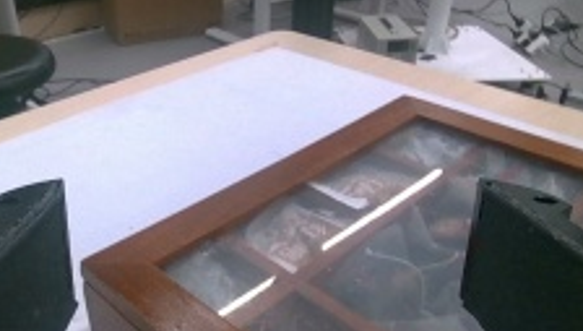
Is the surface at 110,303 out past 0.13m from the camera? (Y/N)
Y
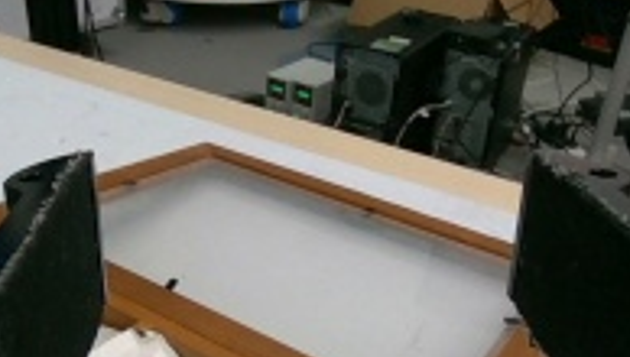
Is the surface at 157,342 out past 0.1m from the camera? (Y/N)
Y
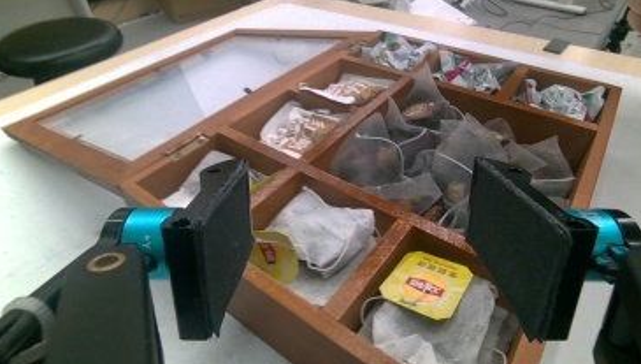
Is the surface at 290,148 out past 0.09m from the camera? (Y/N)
Y
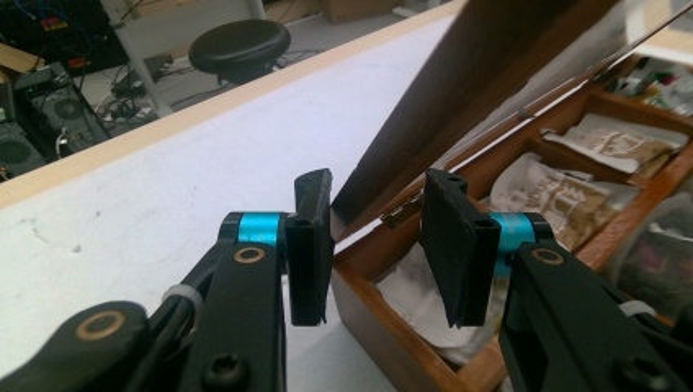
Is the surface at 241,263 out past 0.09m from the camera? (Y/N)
N
